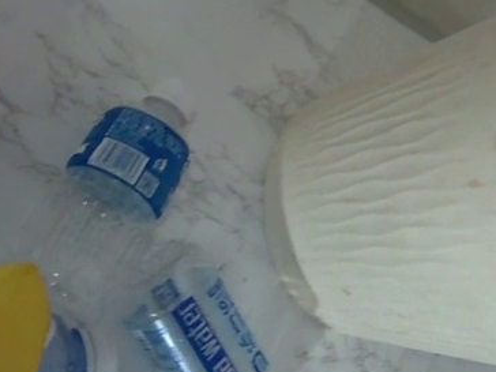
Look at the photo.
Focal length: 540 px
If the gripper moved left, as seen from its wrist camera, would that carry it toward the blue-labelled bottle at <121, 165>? yes
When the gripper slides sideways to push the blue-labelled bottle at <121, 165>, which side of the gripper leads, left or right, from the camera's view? left
